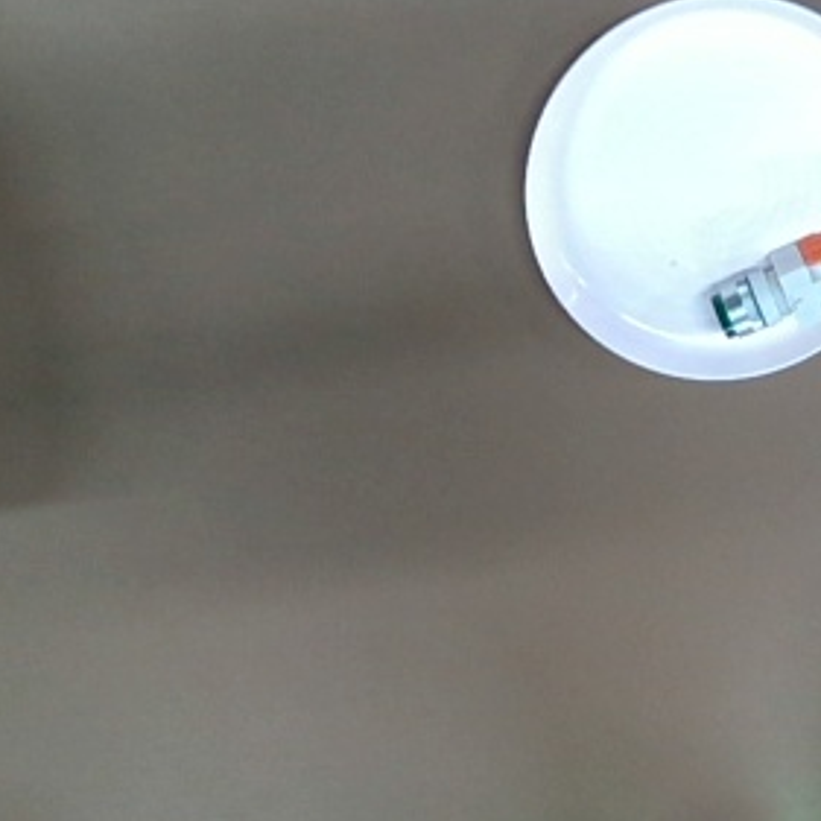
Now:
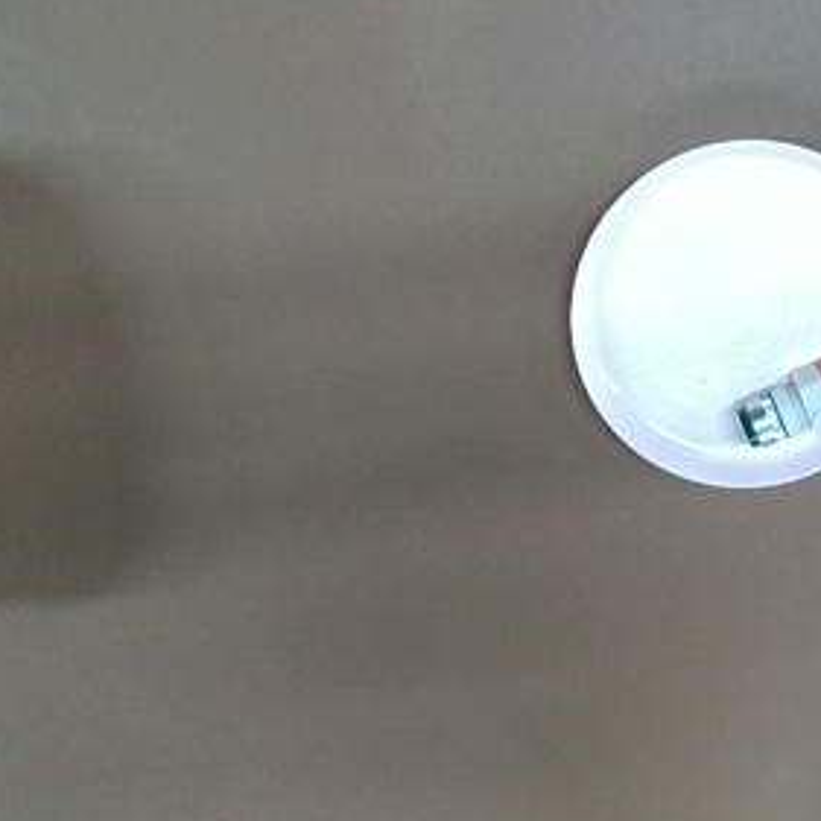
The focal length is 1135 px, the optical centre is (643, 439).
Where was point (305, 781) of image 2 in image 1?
[269, 679]
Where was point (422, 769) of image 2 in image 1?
[389, 665]
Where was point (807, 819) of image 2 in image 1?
[786, 704]
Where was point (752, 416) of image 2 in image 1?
[727, 304]
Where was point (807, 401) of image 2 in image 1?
[788, 289]
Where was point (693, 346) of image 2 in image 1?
[663, 226]
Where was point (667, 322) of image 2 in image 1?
[634, 200]
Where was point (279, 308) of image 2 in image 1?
[198, 190]
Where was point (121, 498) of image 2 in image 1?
[45, 399]
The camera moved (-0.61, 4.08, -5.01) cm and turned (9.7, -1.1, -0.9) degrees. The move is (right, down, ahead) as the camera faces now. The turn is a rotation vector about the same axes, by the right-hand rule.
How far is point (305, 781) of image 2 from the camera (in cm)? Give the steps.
In image 1: (269, 679)
Lens distortion: small
Without the rotation = (269, 679) rotated by (-9.7, 1.1, 0.9) degrees = (269, 881)
Shift in y = 881 - 781 = 100 px
Pixels from centre = 881 - 439 = 442 px
Depth = (focal length · move down - pixels from centre · move ahead) / shift = (1135 · 4.08 - 442 · (-5.01)) / 100 = (4630.8 - (-2214.42)) / 100 = 6845.22 / 100 = 68.5 cm
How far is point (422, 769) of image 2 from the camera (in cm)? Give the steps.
In image 1: (389, 665)
Lens distortion: small
Without the rotation = (389, 665) rotated by (-9.7, 1.1, 0.9) degrees = (395, 868)
Shift in y = 868 - 769 = 99 px
Pixels from centre = 868 - 439 = 429 px
Depth = (focal length · move down - pixels from centre · move ahead) / shift = (1135 · 4.08 - 429 · (-5.01)) / 99 = (4630.8 - (-2149.29)) / 99 = 6780.09 / 99 = 68.5 cm
